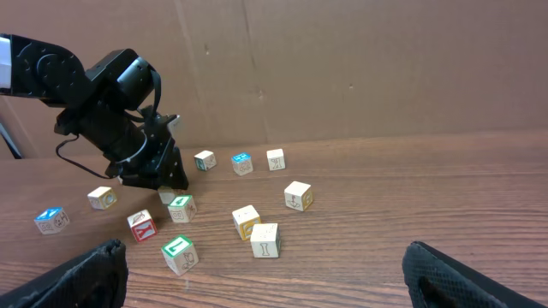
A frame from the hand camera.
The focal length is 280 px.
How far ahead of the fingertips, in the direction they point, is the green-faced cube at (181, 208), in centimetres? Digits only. 27.2
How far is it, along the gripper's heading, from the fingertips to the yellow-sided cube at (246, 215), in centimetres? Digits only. 23.3
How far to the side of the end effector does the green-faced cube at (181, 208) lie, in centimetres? left 13.7
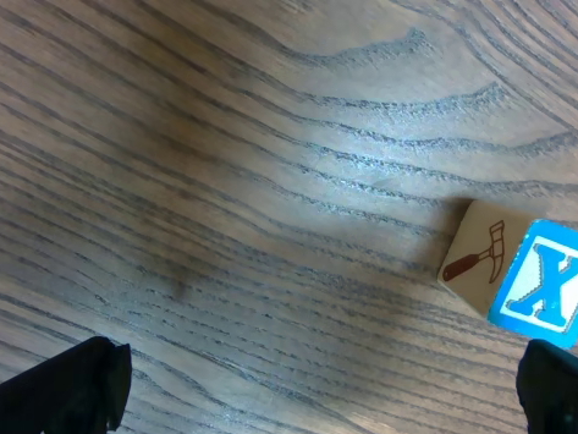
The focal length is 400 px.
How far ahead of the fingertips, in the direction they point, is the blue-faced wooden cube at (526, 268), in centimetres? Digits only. 1.8
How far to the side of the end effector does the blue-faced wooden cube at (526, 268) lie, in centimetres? right 5.8
